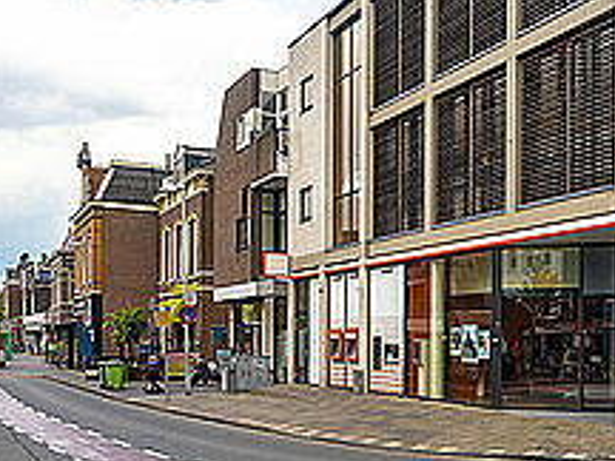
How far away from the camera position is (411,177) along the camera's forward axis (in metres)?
26.3

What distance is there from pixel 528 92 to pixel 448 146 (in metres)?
3.93

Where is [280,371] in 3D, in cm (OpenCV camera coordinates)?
(-108, 607, 3573)

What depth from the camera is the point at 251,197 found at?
3909 cm

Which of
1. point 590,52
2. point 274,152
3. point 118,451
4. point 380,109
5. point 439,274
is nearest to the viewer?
point 118,451

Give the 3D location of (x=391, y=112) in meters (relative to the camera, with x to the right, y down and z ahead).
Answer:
(2.79, -3.75, 27.57)

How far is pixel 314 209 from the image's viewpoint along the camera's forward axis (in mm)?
33028

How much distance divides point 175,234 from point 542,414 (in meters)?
36.2

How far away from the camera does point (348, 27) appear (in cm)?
3127

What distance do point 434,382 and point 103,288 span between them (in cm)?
3746

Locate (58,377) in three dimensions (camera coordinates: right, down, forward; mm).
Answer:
(-13900, 8383, 48209)

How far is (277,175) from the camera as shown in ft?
119

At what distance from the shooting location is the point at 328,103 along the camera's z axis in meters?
32.3

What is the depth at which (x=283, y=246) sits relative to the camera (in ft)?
124

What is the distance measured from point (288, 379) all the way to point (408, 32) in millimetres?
14756

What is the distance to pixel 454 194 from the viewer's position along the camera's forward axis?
23873mm

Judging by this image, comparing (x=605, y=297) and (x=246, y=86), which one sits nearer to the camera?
(x=605, y=297)

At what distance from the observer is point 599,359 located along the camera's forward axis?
19268mm

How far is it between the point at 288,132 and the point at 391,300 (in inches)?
465

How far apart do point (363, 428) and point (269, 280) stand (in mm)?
18496

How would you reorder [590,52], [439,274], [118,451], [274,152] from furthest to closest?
[274,152] > [439,274] > [590,52] > [118,451]

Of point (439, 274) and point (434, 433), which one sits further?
point (439, 274)

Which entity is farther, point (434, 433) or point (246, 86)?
point (246, 86)
